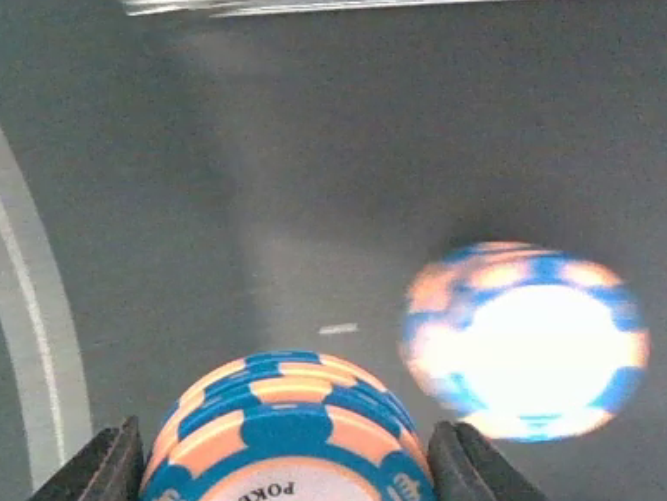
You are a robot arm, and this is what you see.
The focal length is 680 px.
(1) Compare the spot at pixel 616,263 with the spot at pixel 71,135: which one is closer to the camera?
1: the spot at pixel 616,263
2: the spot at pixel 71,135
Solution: 2
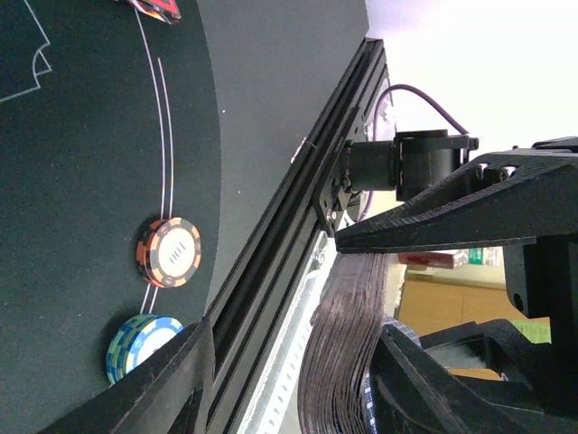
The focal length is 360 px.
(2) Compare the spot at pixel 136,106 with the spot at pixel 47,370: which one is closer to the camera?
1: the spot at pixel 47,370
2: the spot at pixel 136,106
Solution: 1
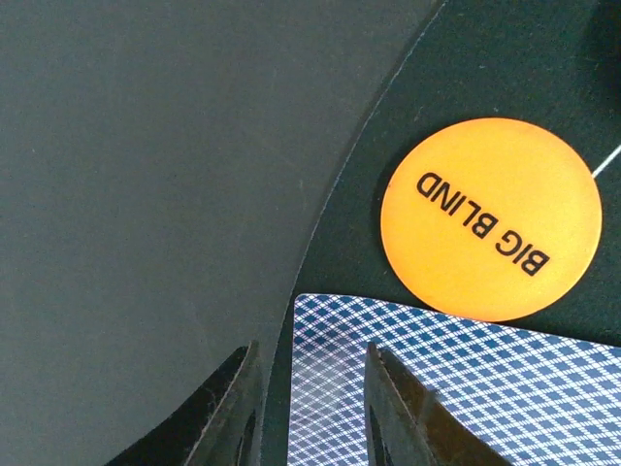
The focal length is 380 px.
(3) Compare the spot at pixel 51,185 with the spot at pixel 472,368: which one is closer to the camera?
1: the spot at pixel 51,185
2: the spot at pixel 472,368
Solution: 2
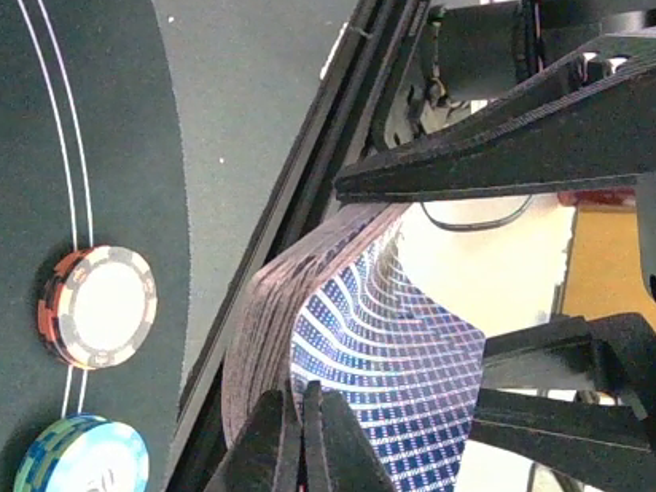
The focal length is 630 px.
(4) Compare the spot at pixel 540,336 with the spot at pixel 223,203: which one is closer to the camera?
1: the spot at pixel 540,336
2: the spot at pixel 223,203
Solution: 1
